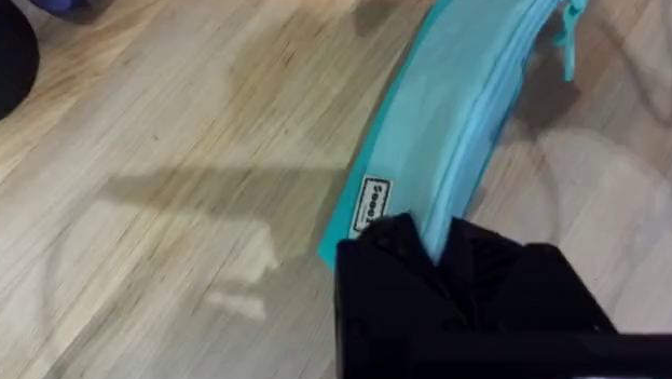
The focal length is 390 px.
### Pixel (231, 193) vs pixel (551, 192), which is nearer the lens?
Pixel (231, 193).

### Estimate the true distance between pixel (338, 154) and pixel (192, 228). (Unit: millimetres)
107 mm.

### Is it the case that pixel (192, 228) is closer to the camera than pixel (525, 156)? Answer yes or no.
Yes.

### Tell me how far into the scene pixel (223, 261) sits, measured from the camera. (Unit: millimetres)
250 mm.

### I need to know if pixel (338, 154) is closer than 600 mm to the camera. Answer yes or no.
Yes.

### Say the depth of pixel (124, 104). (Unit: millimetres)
246 mm.

